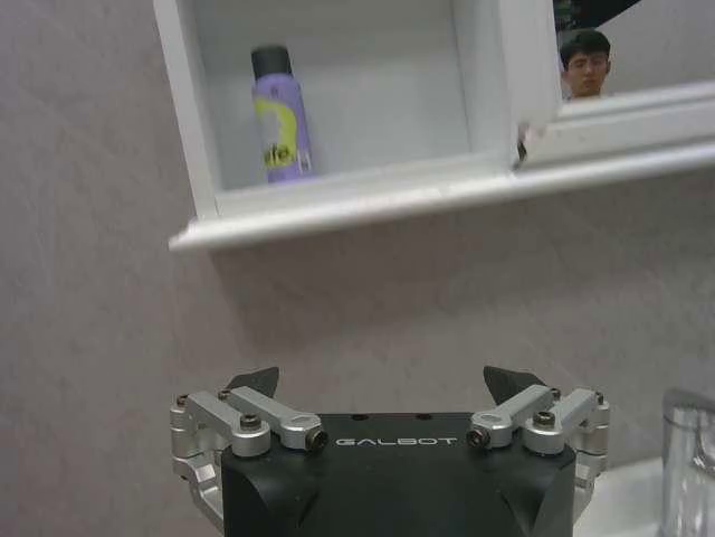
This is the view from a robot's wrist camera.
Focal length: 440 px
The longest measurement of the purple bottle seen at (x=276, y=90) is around five inches.
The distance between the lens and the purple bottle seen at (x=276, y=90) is fifteen inches.
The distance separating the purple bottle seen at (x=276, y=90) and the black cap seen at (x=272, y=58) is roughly one inch.
